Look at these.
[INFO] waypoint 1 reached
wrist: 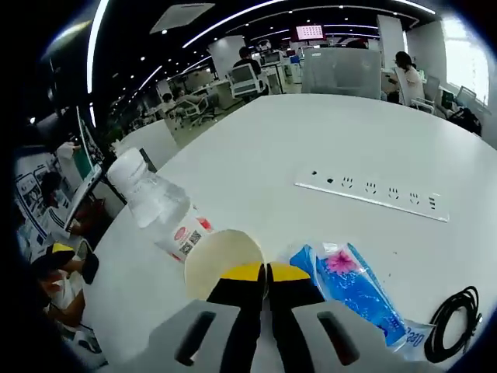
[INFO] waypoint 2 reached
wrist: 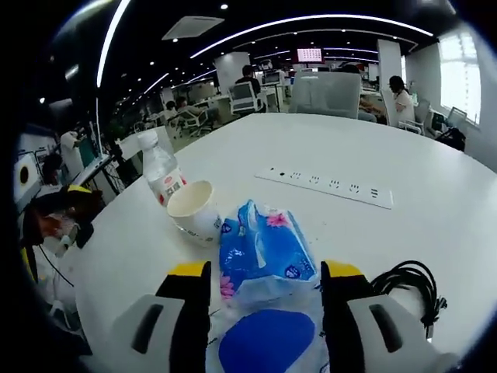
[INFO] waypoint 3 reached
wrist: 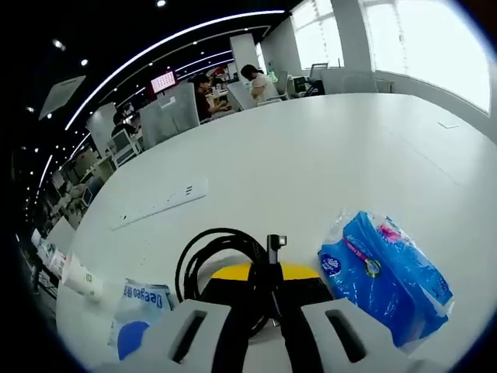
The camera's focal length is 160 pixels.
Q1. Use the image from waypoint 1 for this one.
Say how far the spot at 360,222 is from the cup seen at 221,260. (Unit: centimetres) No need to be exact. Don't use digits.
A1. Nineteen centimetres

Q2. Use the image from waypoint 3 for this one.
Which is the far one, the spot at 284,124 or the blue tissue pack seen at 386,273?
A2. The spot at 284,124

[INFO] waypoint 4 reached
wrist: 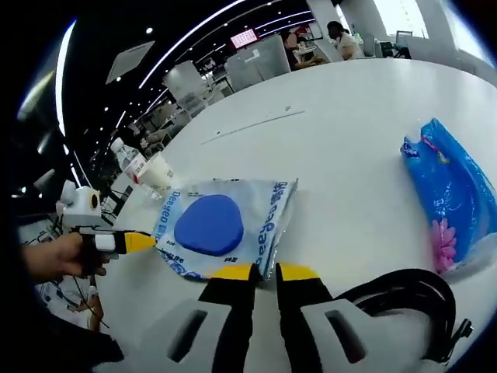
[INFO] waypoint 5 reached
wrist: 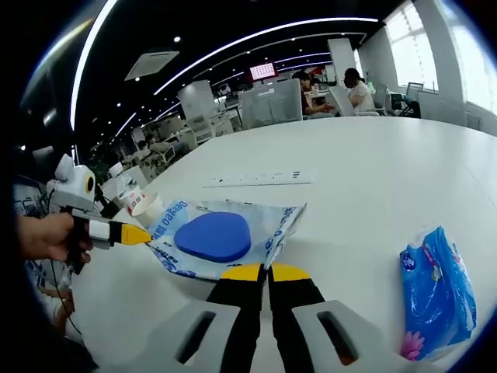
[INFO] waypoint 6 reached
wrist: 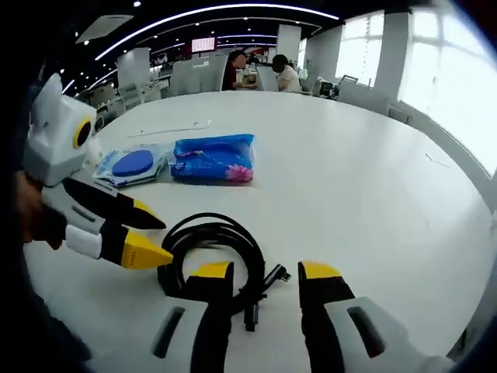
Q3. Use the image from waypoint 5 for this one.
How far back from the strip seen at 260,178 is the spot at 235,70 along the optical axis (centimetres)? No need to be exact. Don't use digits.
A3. Four hundred twenty-four centimetres

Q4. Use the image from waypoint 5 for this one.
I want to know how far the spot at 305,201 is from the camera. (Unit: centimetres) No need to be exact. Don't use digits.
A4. Twenty-eight centimetres

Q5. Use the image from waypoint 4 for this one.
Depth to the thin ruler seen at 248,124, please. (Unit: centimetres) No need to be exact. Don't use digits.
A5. Thirty-seven centimetres

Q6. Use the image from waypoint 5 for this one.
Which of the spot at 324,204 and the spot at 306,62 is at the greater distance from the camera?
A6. The spot at 306,62

